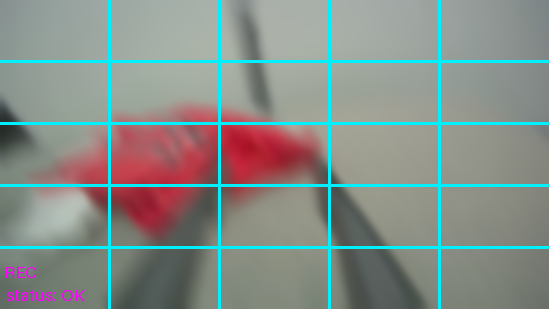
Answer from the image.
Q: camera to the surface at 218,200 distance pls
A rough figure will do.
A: 9 cm
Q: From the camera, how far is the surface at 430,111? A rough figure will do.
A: 32 cm
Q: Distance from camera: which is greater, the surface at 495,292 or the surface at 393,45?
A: the surface at 393,45
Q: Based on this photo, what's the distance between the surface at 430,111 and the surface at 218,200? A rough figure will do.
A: 36 cm
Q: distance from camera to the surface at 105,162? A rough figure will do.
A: 21 cm
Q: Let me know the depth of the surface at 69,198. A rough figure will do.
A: 23 cm
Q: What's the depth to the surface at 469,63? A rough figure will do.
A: 55 cm
